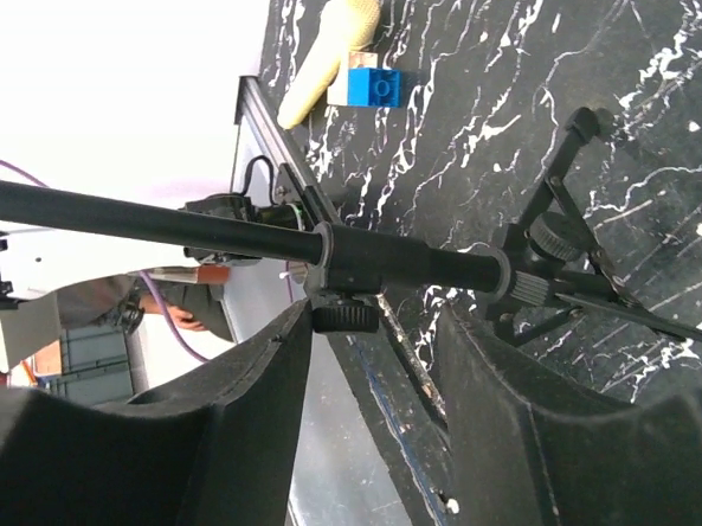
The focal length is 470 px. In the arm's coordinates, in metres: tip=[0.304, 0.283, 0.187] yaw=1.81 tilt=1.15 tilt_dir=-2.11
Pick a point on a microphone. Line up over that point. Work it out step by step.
Microphone: at (351, 12)
Going straight down, the gripper lands at: (548, 277)
Gap right in the image ≈ -0.252 m
Gap up in the image ≈ 0.177 m
Image right, in the arm's axes = (cos(yaw), sin(yaw)) = (cos(1.81), sin(1.81)) = (-0.237, 0.972)
Image up, in the arm's axes = (-sin(yaw), cos(yaw)) = (-0.972, -0.237)
Move = gap right × image right + gap up × image up = -0.252 × (-0.237, 0.972) + 0.177 × (-0.972, -0.237) = (-0.112, -0.287) m
Goal = tip + move = (0.304, 0.283) + (-0.112, -0.287) = (0.192, -0.004) m
Length of the move = √((-0.112)² + (-0.287)²) = 0.308 m
Lined up already (within 0.02 m)? 0.308 ≥ 0.02, so no
